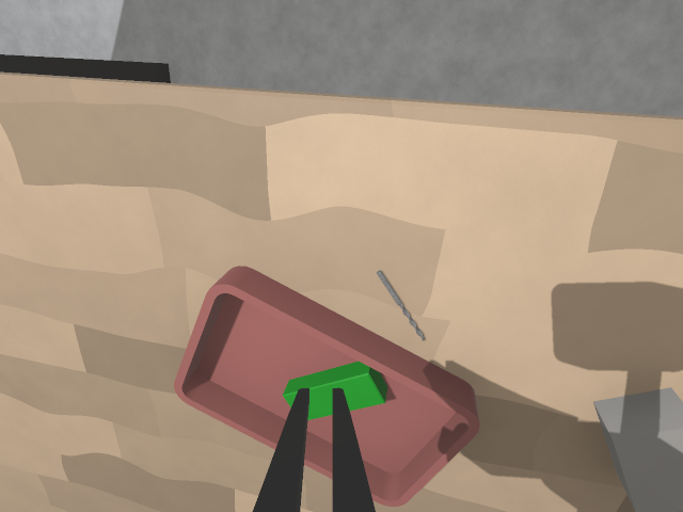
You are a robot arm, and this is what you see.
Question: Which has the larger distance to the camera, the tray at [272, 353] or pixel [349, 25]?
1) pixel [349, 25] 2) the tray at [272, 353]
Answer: 1)

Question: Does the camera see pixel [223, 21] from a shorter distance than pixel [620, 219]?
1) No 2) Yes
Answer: 1)

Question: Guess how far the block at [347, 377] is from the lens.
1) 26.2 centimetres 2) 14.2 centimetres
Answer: 1)

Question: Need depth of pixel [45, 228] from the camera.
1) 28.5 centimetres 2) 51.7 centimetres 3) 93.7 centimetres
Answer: 1)

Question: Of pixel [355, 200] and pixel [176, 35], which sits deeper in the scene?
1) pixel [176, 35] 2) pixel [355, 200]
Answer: 1)

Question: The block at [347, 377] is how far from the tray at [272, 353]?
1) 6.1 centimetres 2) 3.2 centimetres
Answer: 1)

